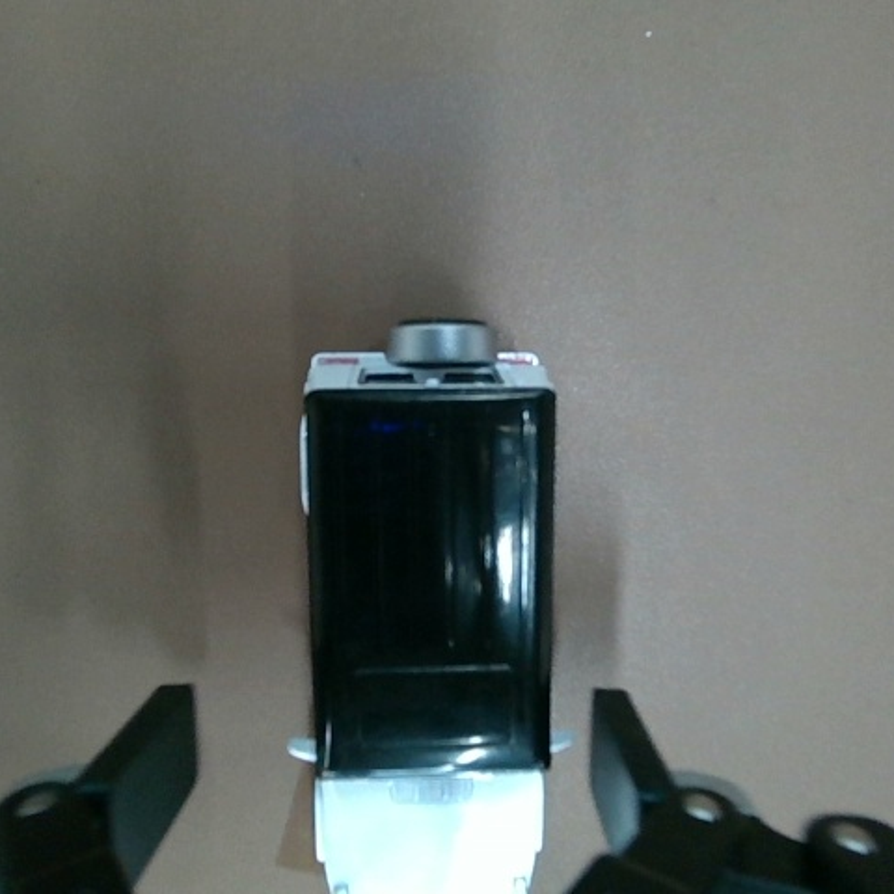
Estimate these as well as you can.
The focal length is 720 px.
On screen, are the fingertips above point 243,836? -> Yep.
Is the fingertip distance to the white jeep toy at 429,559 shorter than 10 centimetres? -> Yep.
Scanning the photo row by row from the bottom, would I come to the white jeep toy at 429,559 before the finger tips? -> Nope.
